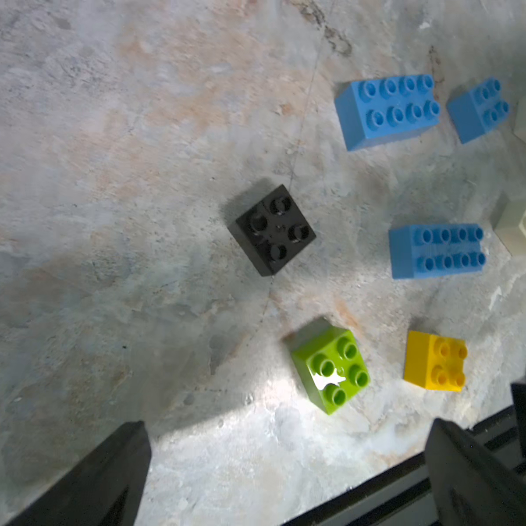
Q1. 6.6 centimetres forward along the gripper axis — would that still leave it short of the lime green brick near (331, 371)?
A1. No.

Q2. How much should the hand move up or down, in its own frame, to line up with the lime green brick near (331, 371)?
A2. Down 2.5 centimetres.

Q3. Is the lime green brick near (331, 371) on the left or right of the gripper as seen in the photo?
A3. Right.

